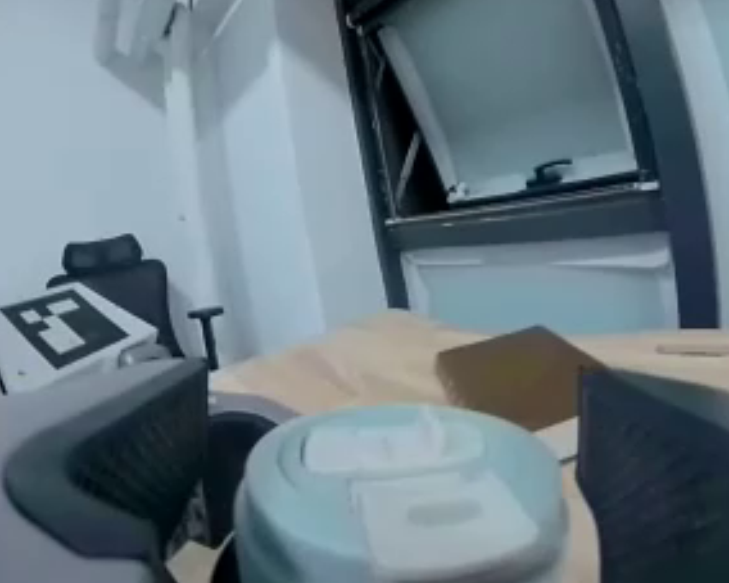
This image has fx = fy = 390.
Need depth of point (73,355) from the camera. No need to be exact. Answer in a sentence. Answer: The range from the camera to point (73,355) is 17 cm.
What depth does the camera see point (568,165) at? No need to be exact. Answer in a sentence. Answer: Seen from the camera, point (568,165) lies at a depth of 103 cm.
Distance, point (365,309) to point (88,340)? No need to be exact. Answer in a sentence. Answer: The Euclidean distance from point (365,309) to point (88,340) measures 116 cm.
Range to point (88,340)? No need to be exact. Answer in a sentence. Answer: The camera is separated from point (88,340) by 18 cm.
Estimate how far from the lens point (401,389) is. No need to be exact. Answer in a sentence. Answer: In camera coordinates, point (401,389) has a depth of 55 cm.
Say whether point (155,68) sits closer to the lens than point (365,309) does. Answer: no
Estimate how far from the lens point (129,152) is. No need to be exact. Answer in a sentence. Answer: From the viewpoint of this photo, point (129,152) is 176 cm away.
